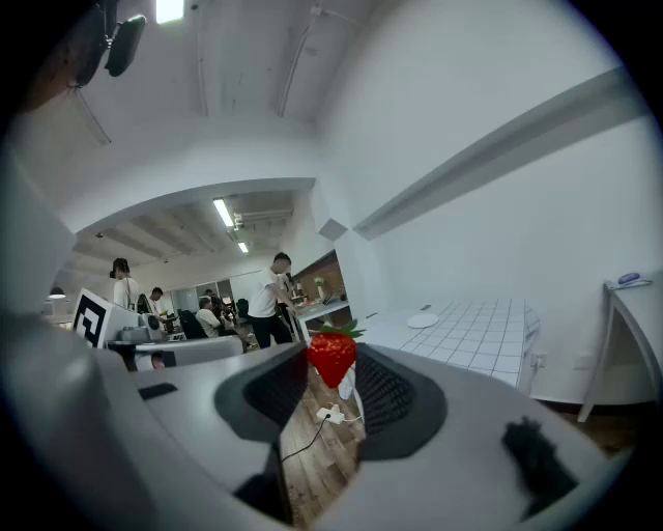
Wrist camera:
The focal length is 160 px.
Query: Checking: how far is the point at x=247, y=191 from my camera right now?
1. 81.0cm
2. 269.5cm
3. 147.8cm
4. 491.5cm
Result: 3.
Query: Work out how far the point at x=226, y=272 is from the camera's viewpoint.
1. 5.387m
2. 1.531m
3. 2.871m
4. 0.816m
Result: 1.
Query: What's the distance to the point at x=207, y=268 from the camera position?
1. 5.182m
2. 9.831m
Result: 1.
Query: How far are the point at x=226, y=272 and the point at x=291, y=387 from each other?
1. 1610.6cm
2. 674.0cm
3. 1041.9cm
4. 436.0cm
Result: 2.
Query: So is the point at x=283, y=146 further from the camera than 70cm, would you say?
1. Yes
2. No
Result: 1.
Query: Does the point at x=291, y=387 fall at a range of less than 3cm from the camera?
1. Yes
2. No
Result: 2.
